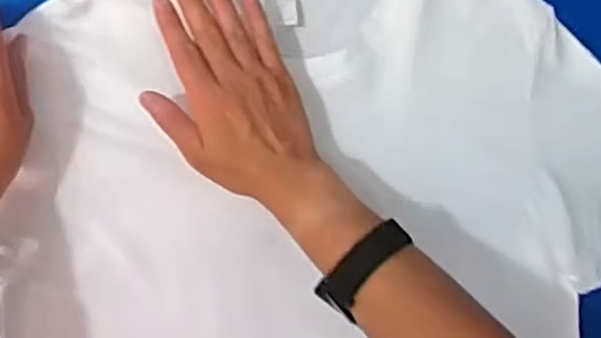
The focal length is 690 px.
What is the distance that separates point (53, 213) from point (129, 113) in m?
0.104

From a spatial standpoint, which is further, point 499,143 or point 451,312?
point 499,143

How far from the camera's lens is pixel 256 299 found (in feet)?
1.926

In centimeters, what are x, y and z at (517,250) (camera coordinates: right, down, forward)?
(19.2, 7.3, 65.3)

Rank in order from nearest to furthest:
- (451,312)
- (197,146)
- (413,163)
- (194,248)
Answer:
(451,312) → (197,146) → (194,248) → (413,163)

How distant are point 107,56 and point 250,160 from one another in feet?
0.488

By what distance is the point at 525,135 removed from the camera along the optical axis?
0.647 metres

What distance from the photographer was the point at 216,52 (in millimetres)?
514

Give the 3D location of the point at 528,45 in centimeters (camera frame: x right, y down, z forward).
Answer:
(19.7, -11.0, 63.0)

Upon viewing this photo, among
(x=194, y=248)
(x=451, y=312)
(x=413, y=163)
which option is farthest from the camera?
(x=413, y=163)

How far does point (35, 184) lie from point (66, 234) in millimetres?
48

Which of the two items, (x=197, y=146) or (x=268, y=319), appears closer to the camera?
(x=197, y=146)

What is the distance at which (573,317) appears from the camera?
2.177 ft

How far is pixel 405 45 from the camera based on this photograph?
0.610m

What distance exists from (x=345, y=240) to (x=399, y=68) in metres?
0.191

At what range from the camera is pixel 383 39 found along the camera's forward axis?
60.4 cm

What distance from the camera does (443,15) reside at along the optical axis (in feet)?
2.012

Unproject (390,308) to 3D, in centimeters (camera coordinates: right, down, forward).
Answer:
(5.7, 9.2, 47.2)

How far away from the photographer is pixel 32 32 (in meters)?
0.521

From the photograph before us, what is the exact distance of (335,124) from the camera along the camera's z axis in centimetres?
60.5

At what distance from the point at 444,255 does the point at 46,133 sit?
14.17 inches

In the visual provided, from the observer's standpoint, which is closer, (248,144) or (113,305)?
(248,144)

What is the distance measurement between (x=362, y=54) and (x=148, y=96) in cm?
19.5
